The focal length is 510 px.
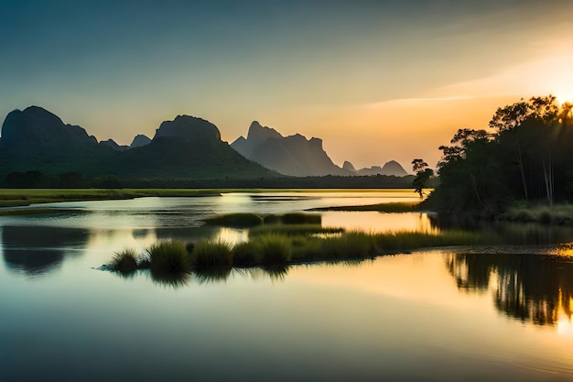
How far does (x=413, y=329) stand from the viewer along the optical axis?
12.6 meters

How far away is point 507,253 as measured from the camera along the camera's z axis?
2559cm

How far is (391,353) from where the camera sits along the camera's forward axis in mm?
10789

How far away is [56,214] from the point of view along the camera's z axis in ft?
178

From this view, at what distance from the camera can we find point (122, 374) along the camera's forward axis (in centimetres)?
966

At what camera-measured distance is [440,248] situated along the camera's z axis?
27.8 m

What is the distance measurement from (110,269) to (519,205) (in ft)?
140

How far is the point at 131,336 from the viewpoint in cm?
1218

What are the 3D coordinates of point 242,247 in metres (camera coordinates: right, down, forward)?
(-1.96, 2.50, 22.69)

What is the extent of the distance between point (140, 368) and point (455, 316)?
8348 mm

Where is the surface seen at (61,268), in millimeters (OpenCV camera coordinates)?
(-9532, 3300, 21828)

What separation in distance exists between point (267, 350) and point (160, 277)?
953cm

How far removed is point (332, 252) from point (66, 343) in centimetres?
1495

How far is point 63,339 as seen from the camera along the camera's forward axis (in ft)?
39.2

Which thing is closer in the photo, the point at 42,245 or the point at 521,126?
the point at 42,245

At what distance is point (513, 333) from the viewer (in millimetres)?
11969

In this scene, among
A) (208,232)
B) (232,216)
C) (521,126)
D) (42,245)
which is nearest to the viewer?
(42,245)

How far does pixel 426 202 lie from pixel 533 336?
2308 inches

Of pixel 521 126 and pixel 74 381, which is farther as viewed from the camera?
pixel 521 126

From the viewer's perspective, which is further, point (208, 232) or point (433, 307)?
point (208, 232)

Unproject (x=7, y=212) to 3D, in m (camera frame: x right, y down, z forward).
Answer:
(-28.93, 2.28, 53.41)

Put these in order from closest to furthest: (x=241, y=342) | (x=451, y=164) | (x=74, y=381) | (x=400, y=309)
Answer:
1. (x=74, y=381)
2. (x=241, y=342)
3. (x=400, y=309)
4. (x=451, y=164)

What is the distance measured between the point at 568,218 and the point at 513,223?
443 centimetres
